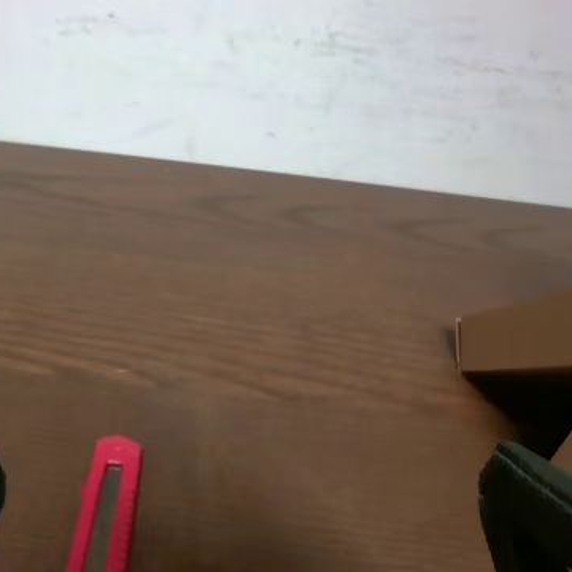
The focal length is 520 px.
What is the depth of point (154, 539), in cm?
23.8
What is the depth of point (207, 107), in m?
0.546
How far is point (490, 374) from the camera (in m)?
0.321
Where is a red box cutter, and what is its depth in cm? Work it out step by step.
Location: (104, 531)
Endpoints: (83, 501), (134, 511)
Size in the image = √((134 − 83)² + (511 − 501)²) = 52 px
Actual size ≈ 2.5 cm
Distance = focal length × actual size ÷ size in the image = 520 × 2.5 ÷ 52 = 25.0 cm
